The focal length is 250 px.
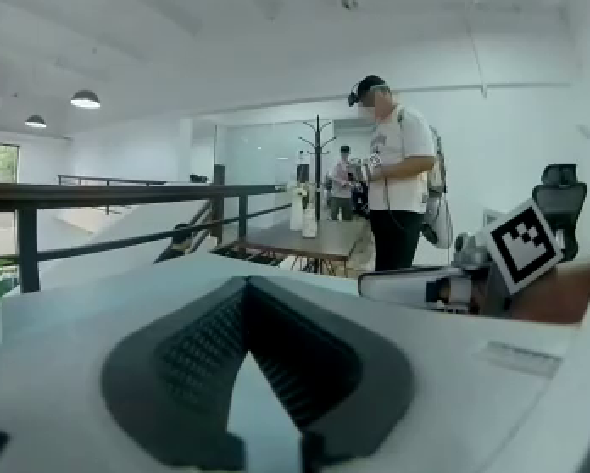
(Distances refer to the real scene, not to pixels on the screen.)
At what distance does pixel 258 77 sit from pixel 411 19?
2306 millimetres

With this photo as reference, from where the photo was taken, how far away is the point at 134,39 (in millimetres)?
3037

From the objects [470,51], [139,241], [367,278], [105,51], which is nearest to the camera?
[367,278]

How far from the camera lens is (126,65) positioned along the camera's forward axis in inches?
148.32

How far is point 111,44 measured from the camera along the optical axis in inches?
113.27

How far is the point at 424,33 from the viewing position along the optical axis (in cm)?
248.4

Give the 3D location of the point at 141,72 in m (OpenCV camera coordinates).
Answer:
(-3.076, -3.198, 3.803)

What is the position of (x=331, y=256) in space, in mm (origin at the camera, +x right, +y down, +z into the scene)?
(172, 98, 1269)

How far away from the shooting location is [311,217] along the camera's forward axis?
160.4cm

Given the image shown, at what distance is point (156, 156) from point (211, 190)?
11.918ft

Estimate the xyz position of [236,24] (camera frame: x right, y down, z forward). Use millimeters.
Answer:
(-837, -3363, 3089)

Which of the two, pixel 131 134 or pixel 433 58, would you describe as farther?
pixel 131 134

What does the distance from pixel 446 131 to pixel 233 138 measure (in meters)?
4.069

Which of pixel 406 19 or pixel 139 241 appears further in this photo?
pixel 406 19

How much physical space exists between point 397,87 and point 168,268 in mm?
3221

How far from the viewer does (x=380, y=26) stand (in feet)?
8.560

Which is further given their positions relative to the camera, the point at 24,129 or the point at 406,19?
the point at 24,129

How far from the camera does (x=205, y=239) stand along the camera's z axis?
3746 mm

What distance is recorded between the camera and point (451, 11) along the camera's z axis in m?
2.293

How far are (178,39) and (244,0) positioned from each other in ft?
5.294

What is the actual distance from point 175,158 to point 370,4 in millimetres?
4022

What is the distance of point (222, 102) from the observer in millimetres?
3496

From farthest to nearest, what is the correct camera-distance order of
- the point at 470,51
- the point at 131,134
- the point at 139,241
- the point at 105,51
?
the point at 131,134
the point at 105,51
the point at 470,51
the point at 139,241
